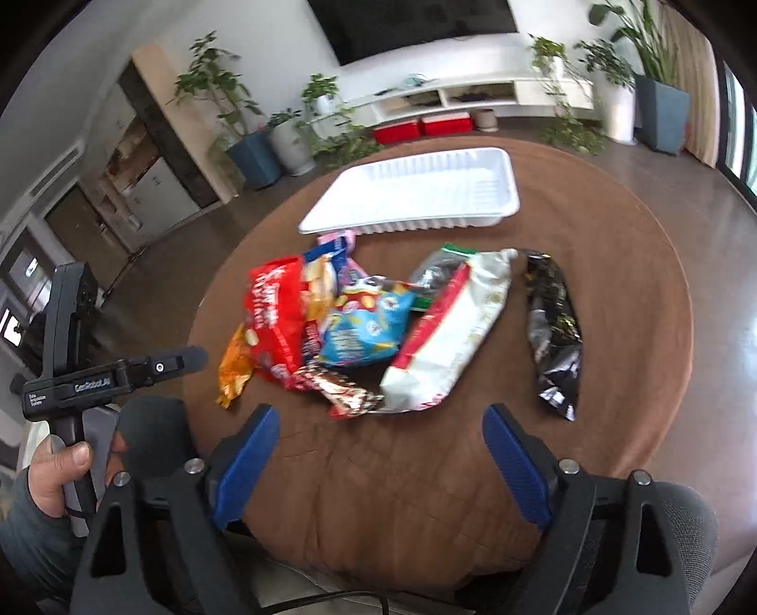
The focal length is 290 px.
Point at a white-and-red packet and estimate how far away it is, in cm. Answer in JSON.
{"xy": [450, 331], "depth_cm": 20.4}
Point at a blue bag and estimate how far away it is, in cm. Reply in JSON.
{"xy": [365, 331], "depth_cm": 20.5}
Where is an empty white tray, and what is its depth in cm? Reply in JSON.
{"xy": [417, 189], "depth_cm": 40.0}
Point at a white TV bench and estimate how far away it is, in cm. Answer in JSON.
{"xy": [473, 90], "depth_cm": 153.5}
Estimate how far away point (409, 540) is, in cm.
14.8
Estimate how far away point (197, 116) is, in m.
1.972
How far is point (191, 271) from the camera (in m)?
1.925
